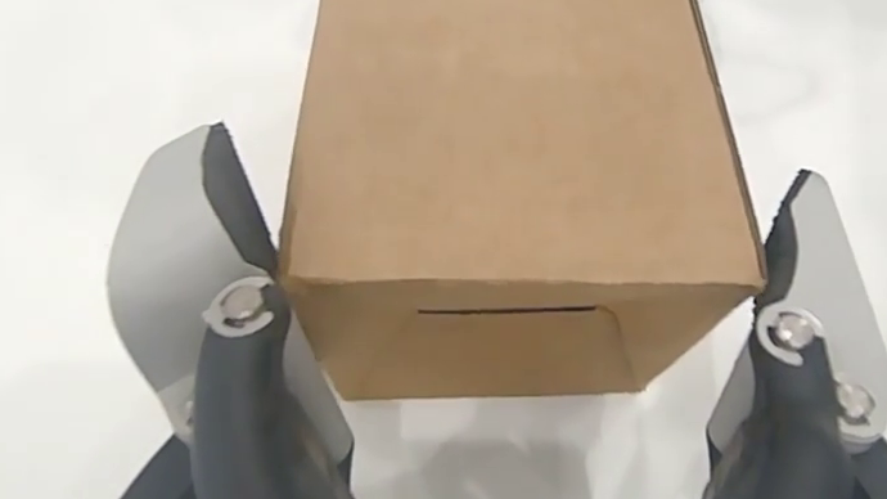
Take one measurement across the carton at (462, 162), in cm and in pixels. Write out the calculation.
Physical size ≈ 7.9 cm
Endpoints: (292, 160), (740, 166)
Size in pixels = √((740 − 292)² + (166 − 160)²) = 448 px
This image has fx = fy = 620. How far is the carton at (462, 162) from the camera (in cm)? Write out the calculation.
Distance = focal length × physical size ÷ size in pixels = 620 × 7.9 ÷ 448 = 10.9 cm
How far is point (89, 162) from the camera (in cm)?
18.9
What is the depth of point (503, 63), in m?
0.120
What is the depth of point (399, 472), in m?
0.152
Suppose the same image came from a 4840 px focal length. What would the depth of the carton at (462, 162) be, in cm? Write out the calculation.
Distance = focal length × physical size ÷ size in pixels = 4840 × 7.9 ÷ 448 = 85.3 cm
